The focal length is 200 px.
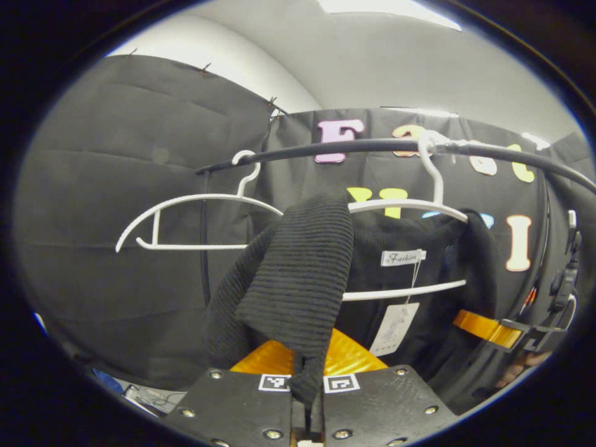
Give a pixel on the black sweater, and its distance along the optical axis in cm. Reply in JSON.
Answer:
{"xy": [294, 272], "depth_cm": 9.2}

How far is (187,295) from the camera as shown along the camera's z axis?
819 millimetres

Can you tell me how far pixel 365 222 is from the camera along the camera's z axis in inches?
7.17

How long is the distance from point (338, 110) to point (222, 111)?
715 millimetres

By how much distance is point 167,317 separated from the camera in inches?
28.20

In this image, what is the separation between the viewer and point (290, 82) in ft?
5.748

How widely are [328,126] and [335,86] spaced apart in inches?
64.58

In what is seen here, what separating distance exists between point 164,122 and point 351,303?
3.495ft

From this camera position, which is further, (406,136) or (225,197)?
(406,136)

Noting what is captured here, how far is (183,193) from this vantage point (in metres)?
0.806

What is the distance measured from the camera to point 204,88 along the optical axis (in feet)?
2.641

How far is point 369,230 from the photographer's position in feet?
0.590

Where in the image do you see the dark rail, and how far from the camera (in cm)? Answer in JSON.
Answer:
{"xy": [368, 146], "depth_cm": 21.2}

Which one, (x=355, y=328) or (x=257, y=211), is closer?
(x=355, y=328)

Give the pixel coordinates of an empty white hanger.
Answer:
(189, 223)

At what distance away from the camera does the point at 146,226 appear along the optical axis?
0.661 m

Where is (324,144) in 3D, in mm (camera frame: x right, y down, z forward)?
(34, -121, 245)

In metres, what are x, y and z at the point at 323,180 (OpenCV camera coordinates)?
(0.134, -0.260, 1.037)

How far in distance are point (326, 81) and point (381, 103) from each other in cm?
82.9

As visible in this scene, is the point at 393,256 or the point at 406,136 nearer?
the point at 393,256
